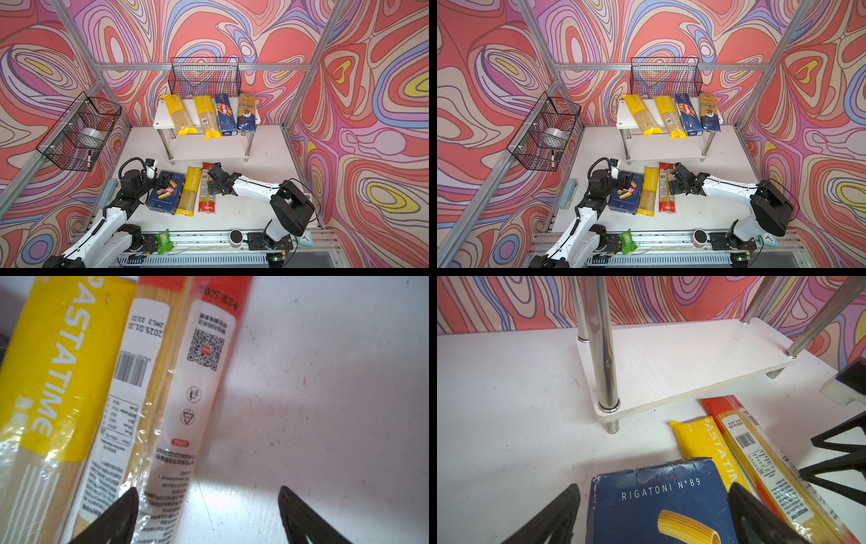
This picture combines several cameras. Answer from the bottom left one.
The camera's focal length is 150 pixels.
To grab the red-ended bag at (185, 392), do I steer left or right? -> Relative to the end effector, the red-ended bag at (185, 392) falls on the left.
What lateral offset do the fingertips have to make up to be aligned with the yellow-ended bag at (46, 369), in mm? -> Compared with the fingertips, the yellow-ended bag at (46, 369) sits off to the side by 118 millimeters left.
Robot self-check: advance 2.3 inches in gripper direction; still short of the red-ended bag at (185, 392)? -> Nope
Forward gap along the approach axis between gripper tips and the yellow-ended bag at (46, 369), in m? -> In the gripper's forward direction, the gap from the tips to the yellow-ended bag at (46, 369) measures 0.053 meters.
